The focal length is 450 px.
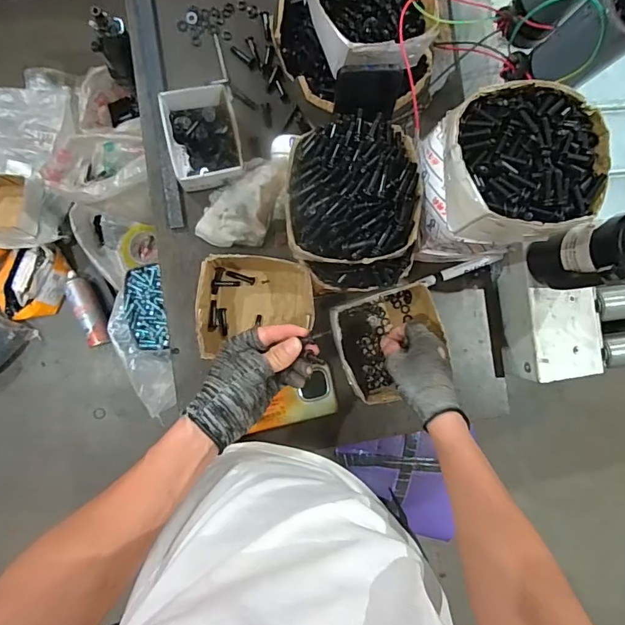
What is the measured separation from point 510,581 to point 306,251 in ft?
1.166

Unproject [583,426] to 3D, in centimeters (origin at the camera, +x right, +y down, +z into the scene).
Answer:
(84.8, 35.6, 138.2)

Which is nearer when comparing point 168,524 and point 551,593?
point 551,593

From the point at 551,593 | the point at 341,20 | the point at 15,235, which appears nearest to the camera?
the point at 551,593

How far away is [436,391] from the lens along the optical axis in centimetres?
49.2

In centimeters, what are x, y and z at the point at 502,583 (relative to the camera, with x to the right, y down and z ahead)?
(15.3, 21.7, 36.2)

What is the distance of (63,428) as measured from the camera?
49.73 inches

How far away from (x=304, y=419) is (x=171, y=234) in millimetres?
321

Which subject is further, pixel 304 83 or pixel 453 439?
pixel 304 83

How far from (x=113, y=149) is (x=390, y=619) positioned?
0.825 meters

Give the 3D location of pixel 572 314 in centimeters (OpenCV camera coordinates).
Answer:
(37.1, 0.2, 62.3)

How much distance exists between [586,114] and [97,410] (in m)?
1.276

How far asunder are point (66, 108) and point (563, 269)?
120.2 cm

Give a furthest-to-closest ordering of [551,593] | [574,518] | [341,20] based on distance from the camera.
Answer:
[574,518] → [341,20] → [551,593]

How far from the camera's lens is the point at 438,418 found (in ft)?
1.564

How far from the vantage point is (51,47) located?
1.305 metres

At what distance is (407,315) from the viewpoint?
662 mm

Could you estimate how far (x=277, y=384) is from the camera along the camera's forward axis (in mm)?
494

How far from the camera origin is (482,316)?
0.669 meters

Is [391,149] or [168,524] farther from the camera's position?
[391,149]

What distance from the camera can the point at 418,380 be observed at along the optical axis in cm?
50.3

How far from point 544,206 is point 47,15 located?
154.0 cm

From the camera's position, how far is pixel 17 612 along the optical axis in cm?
32.0
